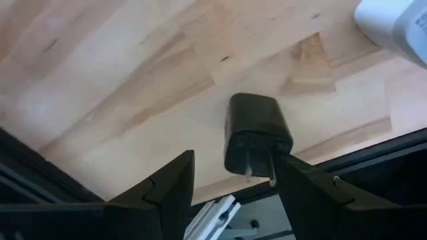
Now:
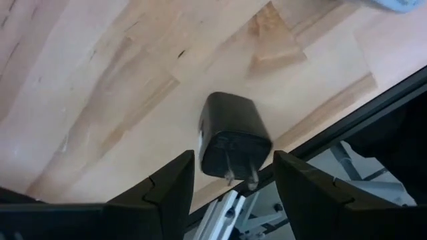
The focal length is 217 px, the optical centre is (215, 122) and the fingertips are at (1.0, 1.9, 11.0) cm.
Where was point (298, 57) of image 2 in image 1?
[328, 87]
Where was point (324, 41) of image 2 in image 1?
[356, 79]
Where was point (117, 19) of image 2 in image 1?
[179, 13]
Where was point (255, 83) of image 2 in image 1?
[284, 100]
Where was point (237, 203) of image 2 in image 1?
[232, 209]
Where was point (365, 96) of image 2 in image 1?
[378, 137]
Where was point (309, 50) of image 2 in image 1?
[339, 84]
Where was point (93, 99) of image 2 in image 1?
[130, 79]
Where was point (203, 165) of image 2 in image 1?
[225, 160]
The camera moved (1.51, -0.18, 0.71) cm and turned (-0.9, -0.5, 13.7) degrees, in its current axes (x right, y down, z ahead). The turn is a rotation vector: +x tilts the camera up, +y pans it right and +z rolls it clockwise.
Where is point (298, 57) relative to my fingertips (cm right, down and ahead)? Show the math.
Match in image 1: (328, 87)
Lens distortion: small
With the camera's turn undone = (328, 87) rotated by (0.9, 0.5, -13.7) degrees = (319, 57)
Shift in x = 319 - 298 = 21 px
Pixels from centre = 319 - 215 = 104 px
Depth = (focal length · move right - pixels from centre · move ahead) / shift = (217 · 1.51 - 104 · 0.71) / 21 = (327.67 - 73.84) / 21 = 253.83 / 21 = 12.1 cm
Right of the camera = (x - centre x) · depth / focal length = (298 - 215) · 12.1 / 217 = 4.6 cm
Down from the camera = (y - centre y) · depth / focal length = (57 - 122) · 12.1 / 217 = -3.6 cm
From the fingertips = (right, down, depth) - fingertips = (4.6, -3.6, 12.1) - (1.0, 1.9, 11.0) = (3.6, -5.5, 1.1) cm
Would closing now pinch that exact spot? no
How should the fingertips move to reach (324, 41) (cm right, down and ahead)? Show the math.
Match in image 1: (356, 79)
Lens distortion: small
With the camera's turn undone = (356, 79) rotated by (0.9, 0.5, -13.7) degrees = (345, 42)
Shift in x = 345 - 324 = 21 px
Pixels from centre = 345 - 215 = 130 px
Depth = (focal length · move right - pixels from centre · move ahead) / shift = (217 · 1.51 - 130 · 0.71) / 21 = (327.67 - 92.3) / 21 = 235.37 / 21 = 11.2 cm
Right of the camera = (x - centre x) · depth / focal length = (324 - 215) · 11.2 / 217 = 5.6 cm
Down from the camera = (y - centre y) · depth / focal length = (41 - 122) · 11.2 / 217 = -4.2 cm
From the fingertips = (right, down, depth) - fingertips = (5.6, -4.2, 11.2) - (1.0, 1.9, 11.0) = (4.6, -6.1, 0.2) cm
Would closing now pinch that exact spot? no
